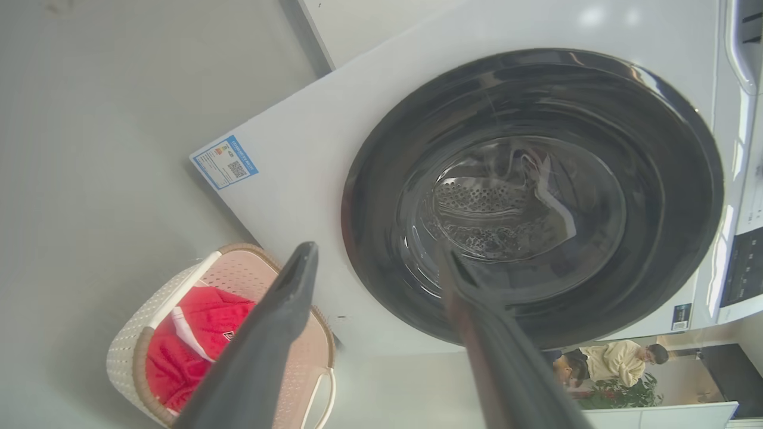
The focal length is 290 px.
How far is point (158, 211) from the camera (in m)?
0.455
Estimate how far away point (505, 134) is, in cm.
35.4
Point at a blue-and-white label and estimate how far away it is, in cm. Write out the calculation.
Pixel: (226, 165)
Opposite edges: (214, 146), (235, 181)
Size in pixels = √((235 - 214)² + (181 - 146)²) = 41 px
Physical size ≈ 6.4 cm
Distance = focal length · physical size / size in pixels = 290 · 6.4 / 41 = 45.3 cm
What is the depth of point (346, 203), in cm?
42.9
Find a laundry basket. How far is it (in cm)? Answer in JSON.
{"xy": [239, 270], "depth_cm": 46.0}
